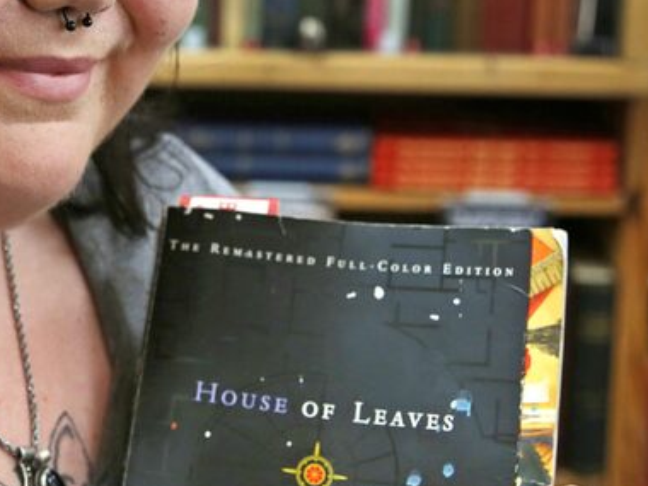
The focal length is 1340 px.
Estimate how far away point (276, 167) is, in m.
2.389
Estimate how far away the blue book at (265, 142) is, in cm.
238.9
